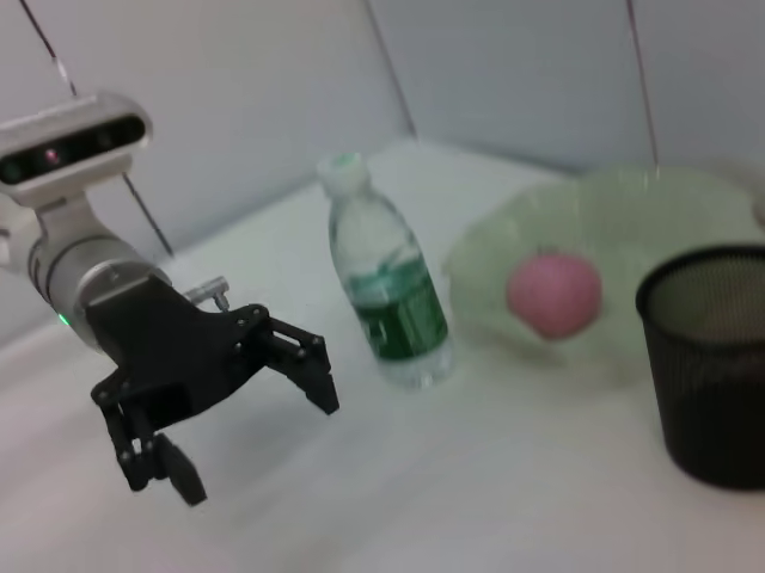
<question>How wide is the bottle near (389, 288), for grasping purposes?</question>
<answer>5.9 centimeters</answer>
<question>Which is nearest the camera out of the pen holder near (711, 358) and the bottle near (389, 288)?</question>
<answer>the pen holder</answer>
